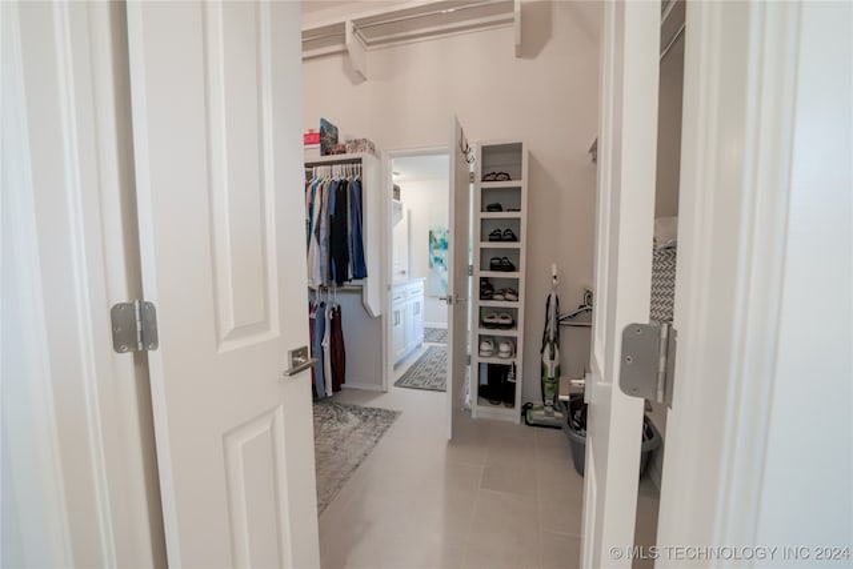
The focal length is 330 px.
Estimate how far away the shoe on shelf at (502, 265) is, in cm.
249.3
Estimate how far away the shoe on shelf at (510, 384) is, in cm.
260.5
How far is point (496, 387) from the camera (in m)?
2.707
